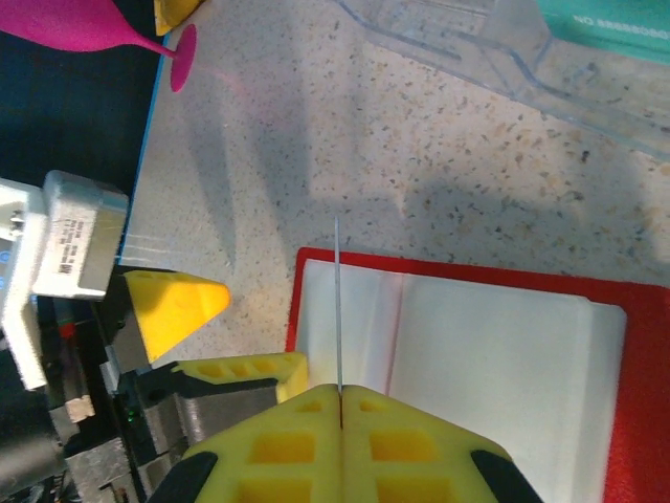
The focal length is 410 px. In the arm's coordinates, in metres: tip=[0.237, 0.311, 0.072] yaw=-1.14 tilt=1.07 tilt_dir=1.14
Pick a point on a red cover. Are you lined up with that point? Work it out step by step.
Red cover: pixel (639, 466)
Where the gripper would land if lowered straight down: (483, 395)
Error right in the image ≈ 0.039 m
Error up in the image ≈ -0.014 m
Image right, in the arm's axes = (cos(yaw), sin(yaw)) = (cos(-1.14), sin(-1.14)) = (0.418, -0.909)
Image up, in the arm's axes = (-sin(yaw), cos(yaw)) = (0.909, 0.418)
Move = error right * image right + error up * image up = 0.039 * (0.418, -0.909) + (-0.014) * (0.909, 0.418) = (0.004, -0.041) m
New position = tip + move = (0.237, 0.311) + (0.004, -0.041) = (0.241, 0.270) m
Length of the move = sqrt(0.004^2 + (-0.041)^2) = 0.041 m
Lined up (within 0.02 m)? 0.041 >= 0.02, so no
